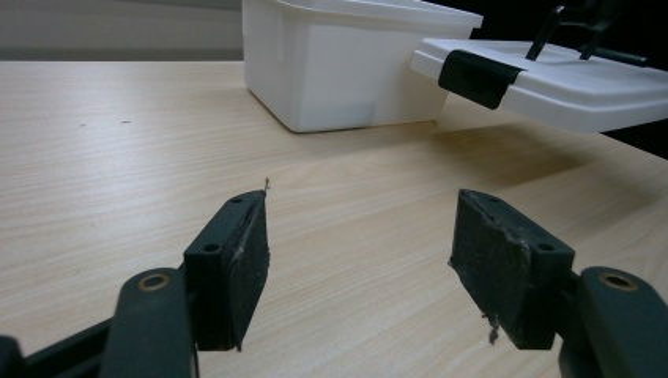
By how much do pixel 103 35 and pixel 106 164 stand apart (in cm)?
49.8

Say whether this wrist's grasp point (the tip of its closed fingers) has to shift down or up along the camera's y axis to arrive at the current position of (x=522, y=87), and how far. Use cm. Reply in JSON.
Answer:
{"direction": "up", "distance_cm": 9.1}

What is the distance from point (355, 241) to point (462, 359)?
98 mm

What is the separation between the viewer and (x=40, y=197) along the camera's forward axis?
0.226 meters

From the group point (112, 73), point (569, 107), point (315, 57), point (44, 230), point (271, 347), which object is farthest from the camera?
point (112, 73)

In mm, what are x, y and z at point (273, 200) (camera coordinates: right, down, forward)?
(-47, 9, 265)

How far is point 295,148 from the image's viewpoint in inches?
13.56

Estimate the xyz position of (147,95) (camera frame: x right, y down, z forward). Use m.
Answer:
(-0.219, -0.110, 0.399)

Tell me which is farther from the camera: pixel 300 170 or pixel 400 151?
pixel 400 151

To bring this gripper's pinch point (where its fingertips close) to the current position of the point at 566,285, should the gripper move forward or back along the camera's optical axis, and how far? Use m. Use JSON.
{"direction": "back", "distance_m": 0.043}

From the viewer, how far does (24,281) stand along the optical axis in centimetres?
17.3

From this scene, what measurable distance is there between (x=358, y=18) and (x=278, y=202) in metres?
0.193

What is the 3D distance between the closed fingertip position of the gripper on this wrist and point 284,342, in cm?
9.4

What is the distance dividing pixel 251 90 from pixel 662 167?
0.562 metres

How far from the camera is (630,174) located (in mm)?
422

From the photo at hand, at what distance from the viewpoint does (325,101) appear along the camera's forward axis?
36.3 cm

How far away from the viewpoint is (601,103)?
25.0cm

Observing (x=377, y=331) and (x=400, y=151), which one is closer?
(x=377, y=331)

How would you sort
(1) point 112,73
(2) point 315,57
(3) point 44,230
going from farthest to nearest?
(1) point 112,73, (2) point 315,57, (3) point 44,230

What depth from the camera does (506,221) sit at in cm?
8.3

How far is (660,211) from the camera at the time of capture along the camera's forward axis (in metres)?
0.351

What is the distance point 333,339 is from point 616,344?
5.51 inches

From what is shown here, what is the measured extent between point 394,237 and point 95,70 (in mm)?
447

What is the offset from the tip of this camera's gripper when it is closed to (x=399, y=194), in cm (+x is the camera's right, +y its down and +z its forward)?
(4.8, -0.3, 18.9)

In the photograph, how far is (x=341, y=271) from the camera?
8.44 inches

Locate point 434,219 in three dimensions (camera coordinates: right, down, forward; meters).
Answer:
(0.081, 0.025, 0.279)
